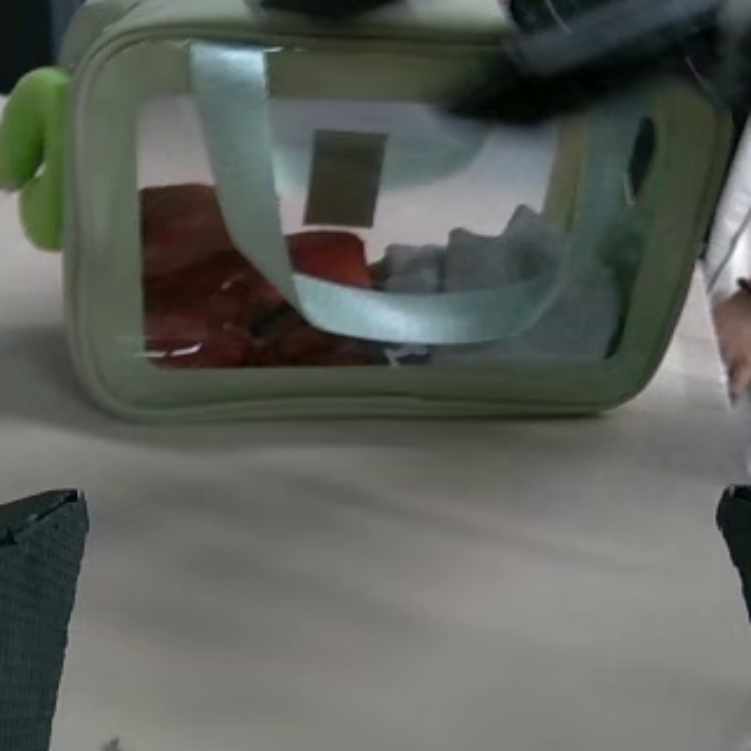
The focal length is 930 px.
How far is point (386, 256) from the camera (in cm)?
36.7
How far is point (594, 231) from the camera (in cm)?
36.6
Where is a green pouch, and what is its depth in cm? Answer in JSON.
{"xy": [376, 386], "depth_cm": 38.9}
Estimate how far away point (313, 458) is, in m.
0.371
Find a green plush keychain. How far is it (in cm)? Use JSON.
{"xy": [29, 144], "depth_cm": 36.9}
